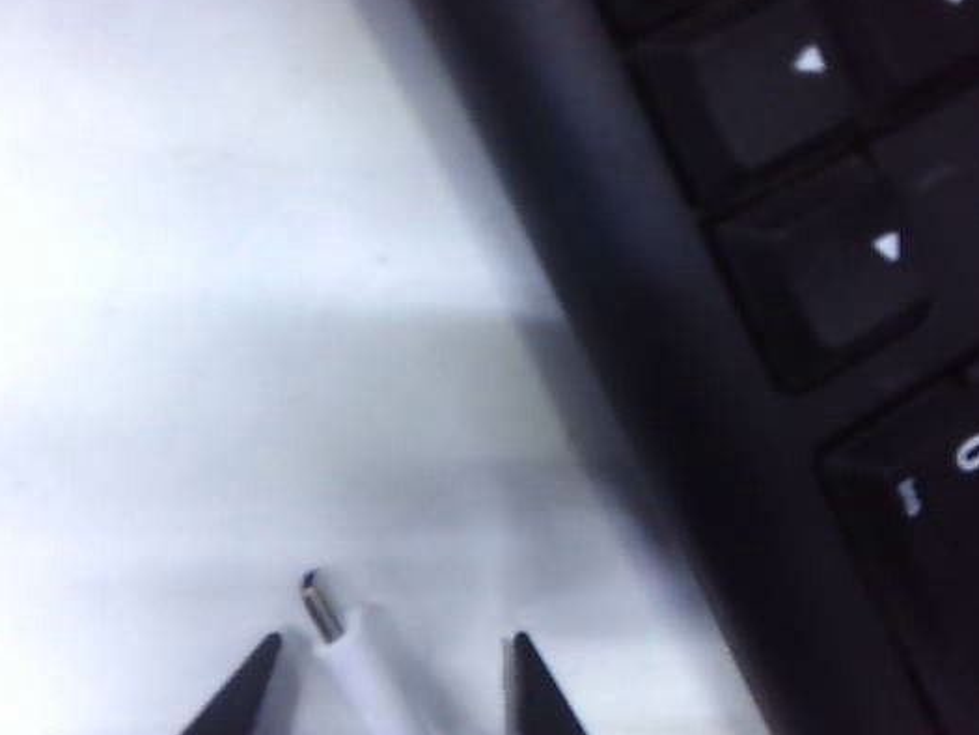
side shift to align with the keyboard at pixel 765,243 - right by 3.7 cm
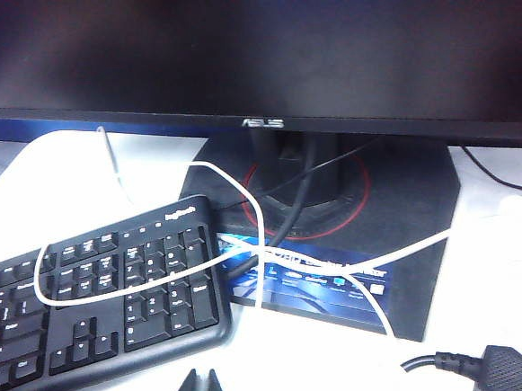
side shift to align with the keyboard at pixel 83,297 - left by 12.7 cm
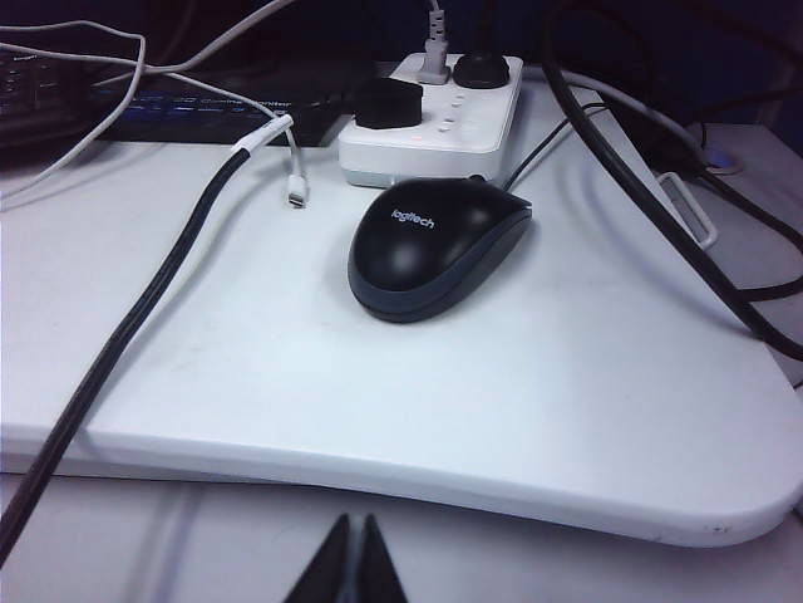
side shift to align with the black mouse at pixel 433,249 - right by 1.6 cm
